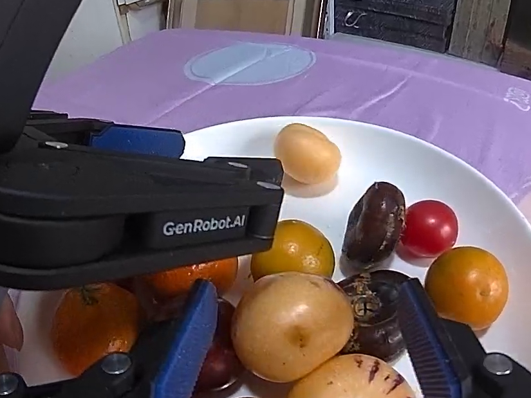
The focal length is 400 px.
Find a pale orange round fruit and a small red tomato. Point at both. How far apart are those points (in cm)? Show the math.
Pale orange round fruit: at (467, 283), depth: about 15.0 cm
Small red tomato: at (432, 226), depth: about 18.9 cm
Gap across the image: about 2.1 cm
Depth gap = 18.9 - 15.0 = 3.9 cm
Distance = sqrt(gap across the image^2 + depth gap^2) = sqrt(2.1^2 + 3.9^2) = 4.4 cm
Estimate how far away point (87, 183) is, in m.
0.07
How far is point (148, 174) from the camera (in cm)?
9.3
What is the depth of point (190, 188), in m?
0.09
